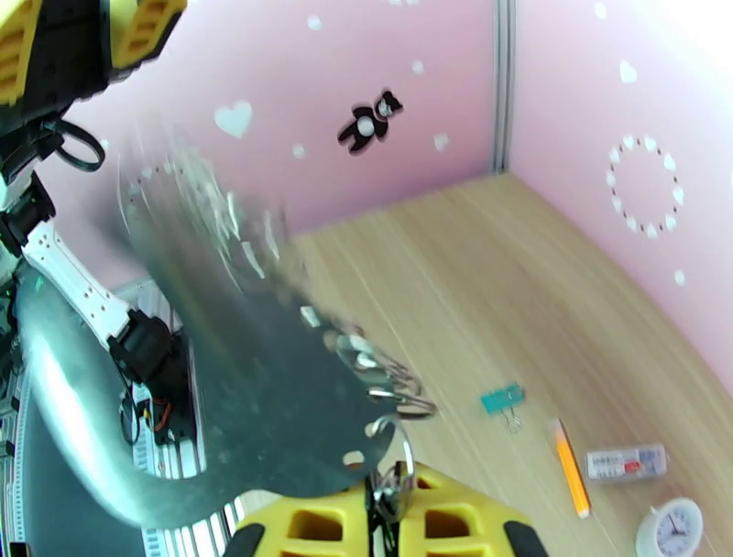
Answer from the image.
[request] At what distance from the camera does point column 417, row 250 appear, in metres?
[reply] 0.673 m.
[request] Estimate the distance from the camera to point column 563, row 470. Use metres.
[reply] 0.375 m.
[request] depth check: point column 549, row 239 beyond point column 135, row 369?
[reply] Yep.
[request] how far is it point column 683, row 124 to point column 695, row 210
Use metres.
[reply] 0.134 m.
[request] Is point column 675, row 105 less than 0.91 m away from where the picture was taken?
[reply] Yep.
[request] Tell me the distance from the camera to point column 683, row 124. Use metres.
[reply] 0.383 m.
[request] At what distance from the camera does point column 695, row 210 appear, in metres?
[reply] 0.417 m.
